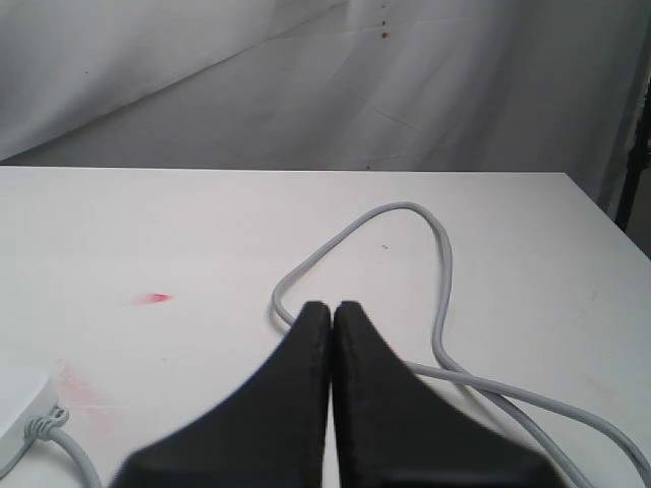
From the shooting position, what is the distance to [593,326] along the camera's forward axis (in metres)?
0.42

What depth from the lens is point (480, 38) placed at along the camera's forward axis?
88.6 cm

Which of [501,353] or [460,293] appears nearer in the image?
[501,353]

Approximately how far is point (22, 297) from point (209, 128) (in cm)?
55.7

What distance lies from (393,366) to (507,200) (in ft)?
1.89

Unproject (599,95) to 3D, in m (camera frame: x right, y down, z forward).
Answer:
(0.511, -0.238, 0.938)

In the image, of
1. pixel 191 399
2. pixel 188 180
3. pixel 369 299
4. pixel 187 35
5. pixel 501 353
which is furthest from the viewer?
pixel 187 35

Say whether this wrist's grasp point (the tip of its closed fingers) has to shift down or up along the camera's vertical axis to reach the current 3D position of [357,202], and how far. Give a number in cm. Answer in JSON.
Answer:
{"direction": "up", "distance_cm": 5.8}

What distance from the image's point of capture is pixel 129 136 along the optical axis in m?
0.94

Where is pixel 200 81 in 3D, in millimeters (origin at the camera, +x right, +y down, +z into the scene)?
(-218, -251, 892)

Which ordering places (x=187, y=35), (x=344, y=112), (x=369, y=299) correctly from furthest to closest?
(x=344, y=112)
(x=187, y=35)
(x=369, y=299)

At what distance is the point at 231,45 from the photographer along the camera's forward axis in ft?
2.84

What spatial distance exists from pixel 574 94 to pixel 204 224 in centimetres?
74.9

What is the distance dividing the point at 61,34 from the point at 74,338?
2.121ft

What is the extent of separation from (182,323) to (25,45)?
27.19 inches

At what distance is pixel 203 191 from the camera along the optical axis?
0.62 m

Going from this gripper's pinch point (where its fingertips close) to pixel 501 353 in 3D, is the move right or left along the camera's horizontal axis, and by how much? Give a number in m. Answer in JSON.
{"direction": "right", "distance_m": 0.136}

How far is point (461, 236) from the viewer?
54.1cm

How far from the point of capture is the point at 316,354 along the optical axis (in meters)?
0.09

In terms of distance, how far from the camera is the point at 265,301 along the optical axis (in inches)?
17.24

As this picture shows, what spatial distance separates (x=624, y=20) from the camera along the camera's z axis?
0.88 meters

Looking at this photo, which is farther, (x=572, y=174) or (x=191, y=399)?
(x=572, y=174)

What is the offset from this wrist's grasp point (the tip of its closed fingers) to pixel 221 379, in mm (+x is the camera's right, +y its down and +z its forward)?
(-75, 78, 240)

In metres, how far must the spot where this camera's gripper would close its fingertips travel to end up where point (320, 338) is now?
0.03

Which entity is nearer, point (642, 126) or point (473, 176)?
point (473, 176)

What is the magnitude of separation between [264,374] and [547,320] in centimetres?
40.2

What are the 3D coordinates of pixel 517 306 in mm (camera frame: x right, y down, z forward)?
(169, 73, 441)
